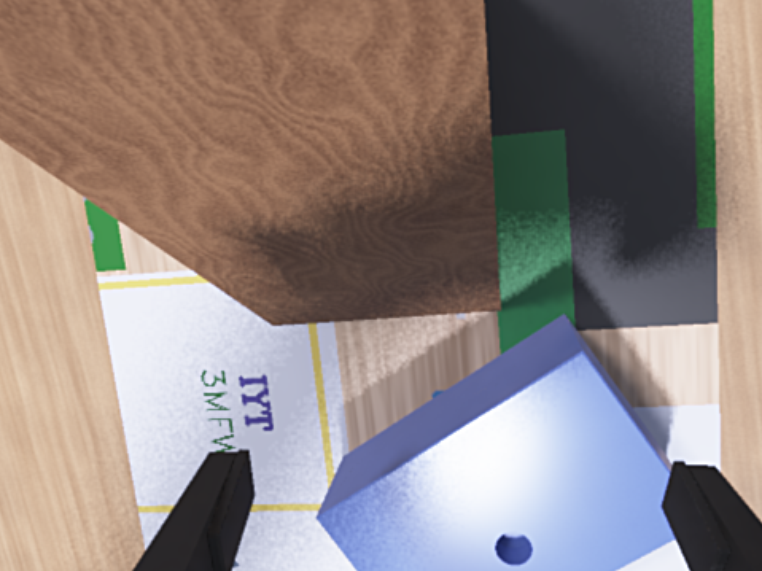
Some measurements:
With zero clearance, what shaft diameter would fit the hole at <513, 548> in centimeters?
1.1

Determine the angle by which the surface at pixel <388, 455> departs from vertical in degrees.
0

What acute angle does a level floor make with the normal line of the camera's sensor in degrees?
74

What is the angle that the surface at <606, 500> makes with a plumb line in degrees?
90

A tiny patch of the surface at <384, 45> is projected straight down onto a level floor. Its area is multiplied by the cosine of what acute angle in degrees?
59

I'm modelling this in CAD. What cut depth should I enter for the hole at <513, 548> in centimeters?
0.8

